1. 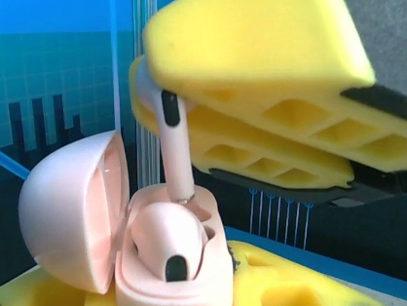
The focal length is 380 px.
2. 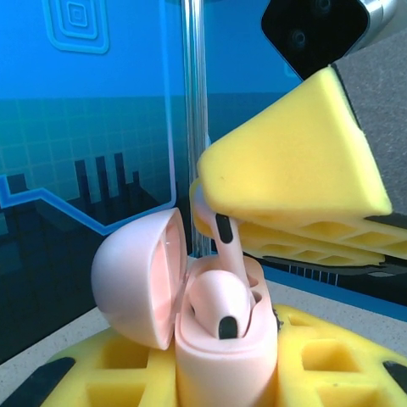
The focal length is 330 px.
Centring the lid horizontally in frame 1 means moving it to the right.
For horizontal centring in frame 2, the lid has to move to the right.
